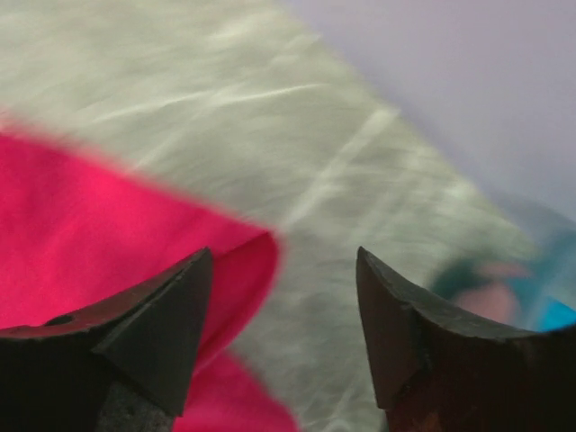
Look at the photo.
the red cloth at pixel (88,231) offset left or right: 8.1 cm to the left.
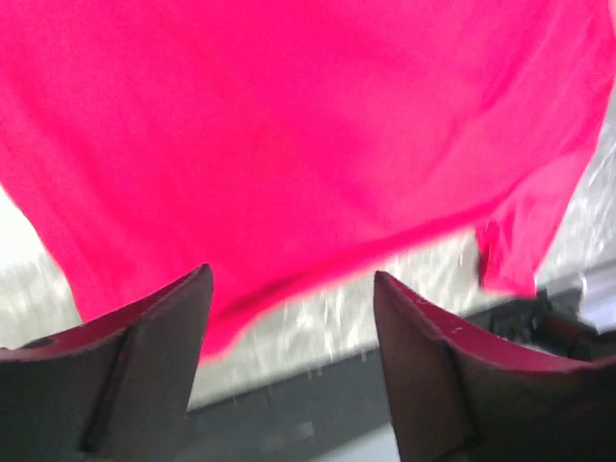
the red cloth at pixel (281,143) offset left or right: 1.4 cm to the left.
